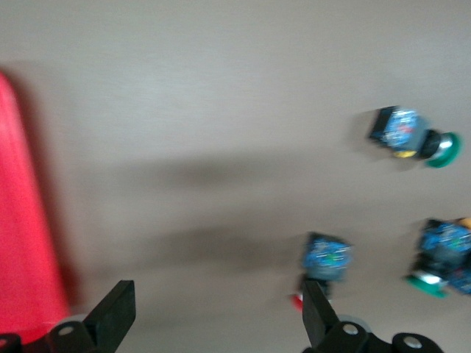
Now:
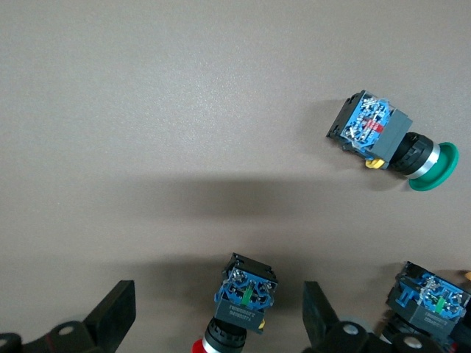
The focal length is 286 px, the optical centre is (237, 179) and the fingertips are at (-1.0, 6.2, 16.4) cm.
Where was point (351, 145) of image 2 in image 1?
[387, 143]
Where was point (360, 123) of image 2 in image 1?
[395, 129]
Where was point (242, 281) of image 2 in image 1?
[324, 249]
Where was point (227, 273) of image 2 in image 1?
[311, 245]
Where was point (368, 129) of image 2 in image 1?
[402, 132]
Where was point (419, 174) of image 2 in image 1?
[435, 157]
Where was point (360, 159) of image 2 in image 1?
[389, 151]
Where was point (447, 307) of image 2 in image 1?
[459, 244]
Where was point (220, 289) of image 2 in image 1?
[307, 257]
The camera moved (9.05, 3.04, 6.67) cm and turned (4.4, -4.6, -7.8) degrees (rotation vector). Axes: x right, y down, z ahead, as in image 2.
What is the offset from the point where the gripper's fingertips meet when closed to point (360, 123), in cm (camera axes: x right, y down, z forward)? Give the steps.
Same point in image 1: (395, 129)
Lens distortion: small
Without the rotation = (395, 129) rotated by (-4.4, 4.6, 7.8) degrees = (429, 174)
Parallax in x = 429 − 360 = 69 px
Pixels from centre = 429 − 237 = 192 px
Depth = (focal length × move right − pixels from centre × move ahead) / parallax = (286 × 9.05 − 192 × 6.67) / 69 = (2588.3 − 1280.64) / 69 = 1307.66 / 69 = 19.0 cm
Right of the camera = (x − centre x) × depth / focal length = (360 − 237) × 19.0 / 286 = 8.2 cm
Down from the camera = (y − centre y) × depth / focal length = (123 − 179) × 19.0 / 286 = -3.7 cm
From the fingertips = (right, down, depth) − fingertips = (8.2, -3.7, 19.0) − (-1.0, 6.2, 16.4) = (9.2, -9.9, 2.6) cm
Is that point where the fingertips would close? no
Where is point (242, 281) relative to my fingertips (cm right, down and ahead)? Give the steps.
Same point in image 1: (324, 249)
Lens distortion: small
Without the rotation = (324, 249) rotated by (-4.4, 4.6, 7.8) degrees = (340, 288)
Parallax in x = 340 − 242 = 98 px
Pixels from centre = 340 − 237 = 103 px
Depth = (focal length × move right − pixels from centre × move ahead) / parallax = (286 × 9.05 − 103 × 6.67) / 98 = (2588.3 − 687.01) / 98 = 1901.29 / 98 = 19.4 cm
Right of the camera = (x − centre x) × depth / focal length = (242 − 237) × 19.4 / 286 = 0.3 cm
Down from the camera = (y − centre y) × depth / focal length = (281 − 179) × 19.4 / 286 = 6.9 cm
From the fingertips = (right, down, depth) − fingertips = (0.3, 6.9, 19.4) − (-1.0, 6.2, 16.4) = (1.3, 0.7, 3.0) cm
Is that point where the fingertips would close? no
